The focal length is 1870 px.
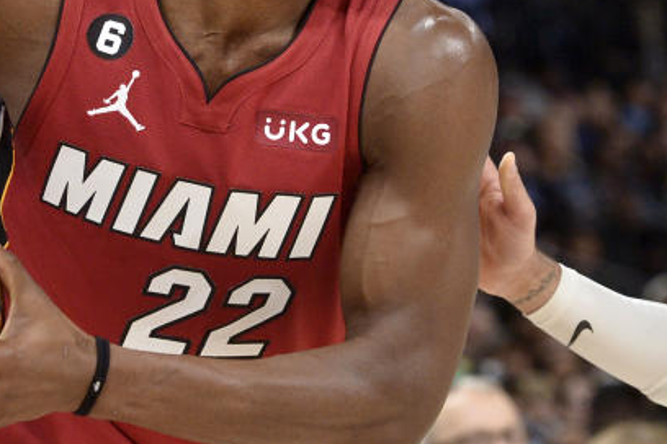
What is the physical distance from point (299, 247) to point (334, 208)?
0.09 metres

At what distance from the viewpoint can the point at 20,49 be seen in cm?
313

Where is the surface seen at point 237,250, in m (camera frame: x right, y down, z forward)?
(-0.15, 0.05, 3.06)

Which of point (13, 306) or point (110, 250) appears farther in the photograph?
point (110, 250)

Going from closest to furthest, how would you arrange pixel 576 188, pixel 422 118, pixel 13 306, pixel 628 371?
pixel 13 306 → pixel 422 118 → pixel 628 371 → pixel 576 188

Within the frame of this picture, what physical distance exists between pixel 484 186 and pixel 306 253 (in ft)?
1.82

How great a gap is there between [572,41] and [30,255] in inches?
559

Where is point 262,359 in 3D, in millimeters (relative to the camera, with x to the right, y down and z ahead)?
(-102, 199, 2723)

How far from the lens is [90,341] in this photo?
255 centimetres

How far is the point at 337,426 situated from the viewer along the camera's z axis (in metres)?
2.73

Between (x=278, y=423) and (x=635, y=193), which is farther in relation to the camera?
(x=635, y=193)

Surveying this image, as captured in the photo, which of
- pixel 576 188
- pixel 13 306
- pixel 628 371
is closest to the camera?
pixel 13 306

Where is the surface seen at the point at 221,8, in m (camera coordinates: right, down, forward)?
(-0.19, -0.36, 3.16)

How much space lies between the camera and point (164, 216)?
3.05m

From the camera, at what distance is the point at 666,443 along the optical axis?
611 centimetres

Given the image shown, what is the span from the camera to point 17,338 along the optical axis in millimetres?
2483

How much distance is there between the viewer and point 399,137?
9.90 ft

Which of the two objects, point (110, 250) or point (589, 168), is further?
point (589, 168)

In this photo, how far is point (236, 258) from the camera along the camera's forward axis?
121 inches

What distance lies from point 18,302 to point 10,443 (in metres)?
0.73

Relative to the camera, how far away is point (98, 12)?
3130 mm

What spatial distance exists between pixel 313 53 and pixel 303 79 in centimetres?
5

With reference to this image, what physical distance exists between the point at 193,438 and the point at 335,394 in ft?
0.70
